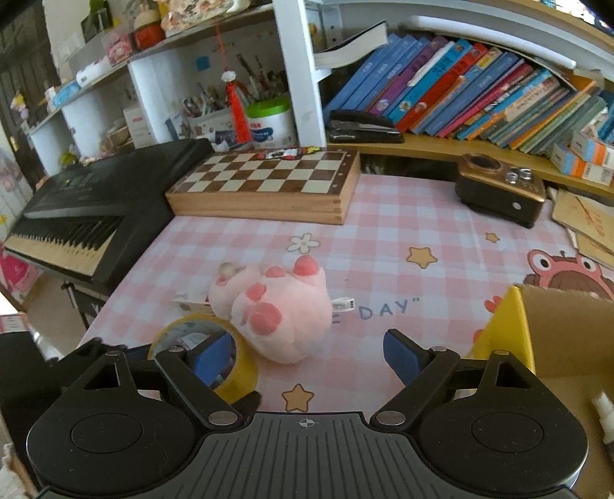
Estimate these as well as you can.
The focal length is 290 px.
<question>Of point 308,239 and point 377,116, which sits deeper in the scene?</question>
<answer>Point 377,116 sits farther back.</answer>
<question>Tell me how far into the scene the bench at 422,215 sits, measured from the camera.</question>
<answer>It's about 14.1 inches away.</answer>
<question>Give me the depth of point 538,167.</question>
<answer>Estimated at 14.1 inches.</answer>
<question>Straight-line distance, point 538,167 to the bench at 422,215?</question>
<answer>Straight line: 10.7 inches.</answer>
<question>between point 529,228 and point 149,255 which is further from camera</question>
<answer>The more distant is point 149,255.</answer>
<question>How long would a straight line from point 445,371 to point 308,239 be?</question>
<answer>Roughly 11.3 inches in a straight line.</answer>
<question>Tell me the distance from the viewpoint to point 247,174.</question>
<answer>That's 15.9 inches.</answer>
